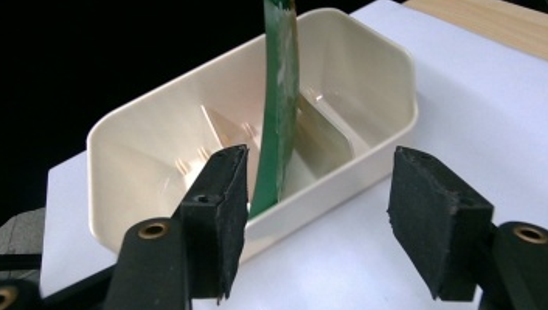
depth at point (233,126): 33 cm
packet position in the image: can't see any packet
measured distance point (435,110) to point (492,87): 6 cm
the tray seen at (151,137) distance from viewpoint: 31 cm
